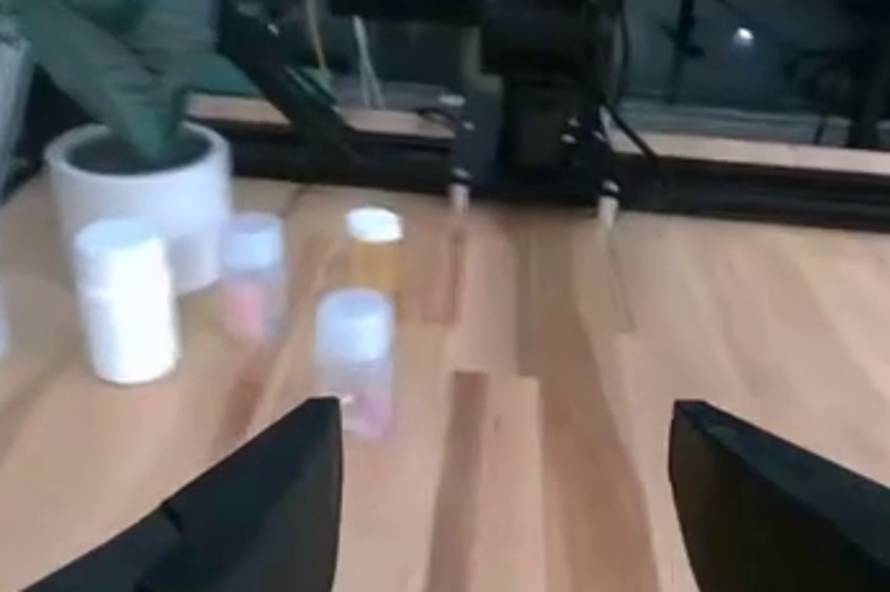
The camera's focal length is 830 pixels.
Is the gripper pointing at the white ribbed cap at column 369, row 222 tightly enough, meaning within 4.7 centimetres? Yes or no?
no
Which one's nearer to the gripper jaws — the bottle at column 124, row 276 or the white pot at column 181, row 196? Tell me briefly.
That would be the bottle.
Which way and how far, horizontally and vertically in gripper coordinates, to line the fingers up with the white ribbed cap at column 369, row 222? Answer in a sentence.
It's 5 centimetres left and 7 centimetres down in the gripper's frame.
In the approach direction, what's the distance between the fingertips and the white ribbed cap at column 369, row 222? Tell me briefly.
The white ribbed cap at column 369, row 222: 32 centimetres.
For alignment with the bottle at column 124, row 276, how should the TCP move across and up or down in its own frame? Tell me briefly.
Move the gripper 15 centimetres left and 7 centimetres down.
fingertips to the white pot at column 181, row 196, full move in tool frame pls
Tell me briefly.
It's 15 centimetres left, 6 centimetres down and 34 centimetres forward.
